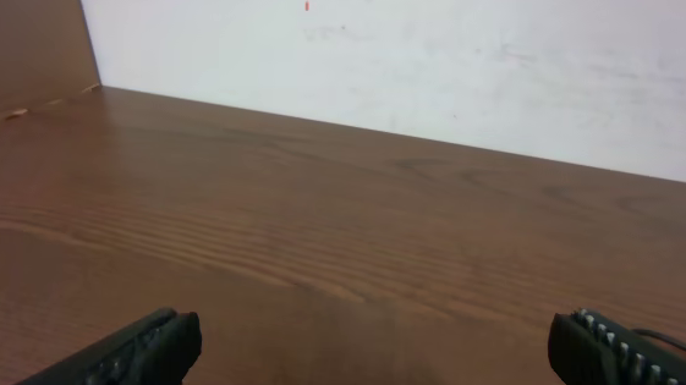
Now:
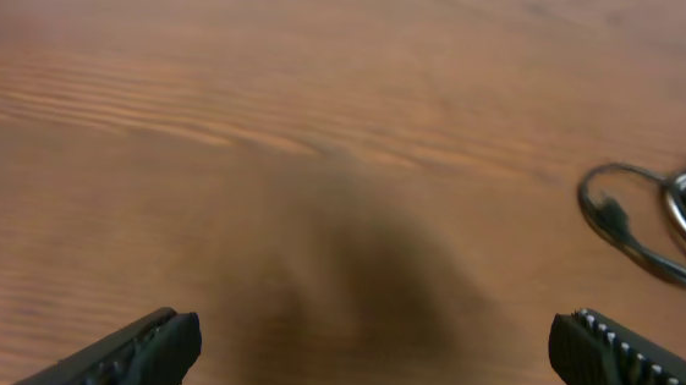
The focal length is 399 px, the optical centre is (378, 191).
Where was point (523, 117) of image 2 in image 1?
[548, 281]
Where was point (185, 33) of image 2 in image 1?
[259, 193]
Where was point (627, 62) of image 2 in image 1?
[639, 239]
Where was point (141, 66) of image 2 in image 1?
[221, 216]
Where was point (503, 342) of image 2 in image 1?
out of view
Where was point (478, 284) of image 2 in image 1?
out of view
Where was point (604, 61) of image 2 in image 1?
[617, 237]
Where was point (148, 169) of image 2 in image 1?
[216, 301]
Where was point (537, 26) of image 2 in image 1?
[553, 205]
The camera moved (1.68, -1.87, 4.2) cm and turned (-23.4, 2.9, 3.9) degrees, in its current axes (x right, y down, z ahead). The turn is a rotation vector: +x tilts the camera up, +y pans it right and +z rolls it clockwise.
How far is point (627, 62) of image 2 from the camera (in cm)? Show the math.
Match in image 1: (639, 239)
Lens distortion: small
Without the rotation = (639, 239) rotated by (23.4, -2.9, -3.9) degrees = (619, 56)
Shift in x = 619 − 627 = -8 px, too small to triangulate
Depth ≈ 40.2 cm
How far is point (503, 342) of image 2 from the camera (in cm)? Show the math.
Match in image 1: out of view, so can't triangulate
Depth ≈ 22.3 cm
